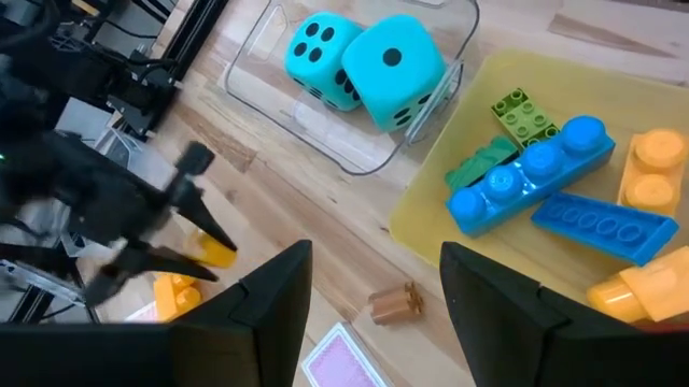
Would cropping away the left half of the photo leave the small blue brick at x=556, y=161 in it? yes
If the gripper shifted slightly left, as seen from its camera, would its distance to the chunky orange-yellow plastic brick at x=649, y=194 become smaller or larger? larger
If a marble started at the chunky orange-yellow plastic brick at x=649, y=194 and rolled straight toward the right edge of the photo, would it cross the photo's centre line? no
